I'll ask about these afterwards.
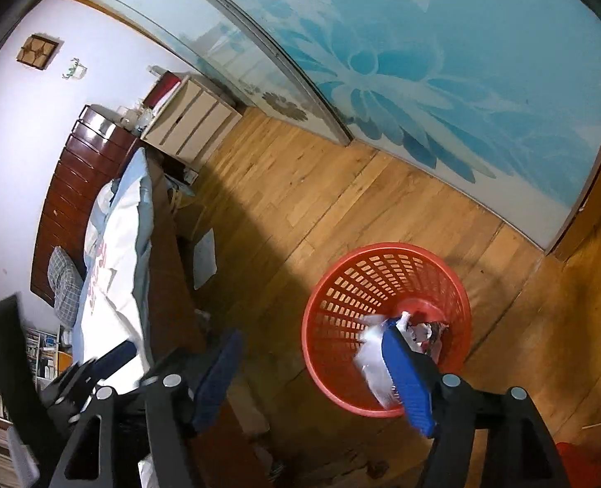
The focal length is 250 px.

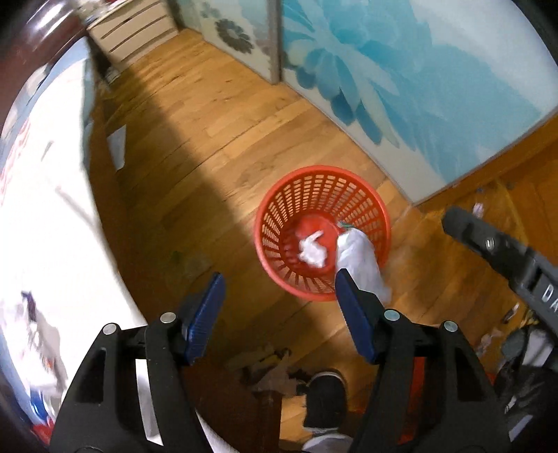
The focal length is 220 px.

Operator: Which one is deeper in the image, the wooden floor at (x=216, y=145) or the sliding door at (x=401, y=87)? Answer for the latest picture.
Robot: The wooden floor sits farther back.
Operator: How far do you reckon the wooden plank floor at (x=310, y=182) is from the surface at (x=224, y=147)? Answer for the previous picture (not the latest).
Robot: Looks like 1018 millimeters.
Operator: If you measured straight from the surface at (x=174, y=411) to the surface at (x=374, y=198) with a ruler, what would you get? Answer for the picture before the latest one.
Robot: ~815 millimeters
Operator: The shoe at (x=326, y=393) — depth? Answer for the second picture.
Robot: Somewhere near 413 millimeters.
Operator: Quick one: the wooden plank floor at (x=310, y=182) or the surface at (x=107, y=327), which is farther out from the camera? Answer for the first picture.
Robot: The wooden plank floor at (x=310, y=182).
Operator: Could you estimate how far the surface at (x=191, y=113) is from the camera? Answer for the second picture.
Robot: Depth: 681 millimeters.
